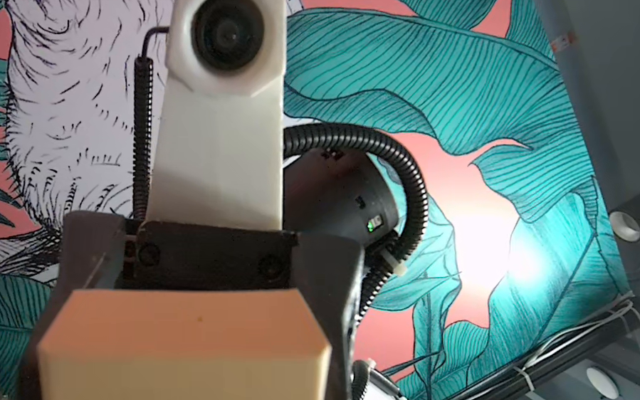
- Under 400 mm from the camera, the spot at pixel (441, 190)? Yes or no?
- no
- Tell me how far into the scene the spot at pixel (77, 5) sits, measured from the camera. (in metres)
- 0.62 m
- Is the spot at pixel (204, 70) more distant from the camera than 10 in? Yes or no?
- no
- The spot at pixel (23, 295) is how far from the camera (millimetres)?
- 634 mm
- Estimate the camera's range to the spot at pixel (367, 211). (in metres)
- 0.24 m
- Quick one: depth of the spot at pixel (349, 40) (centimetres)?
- 74 cm
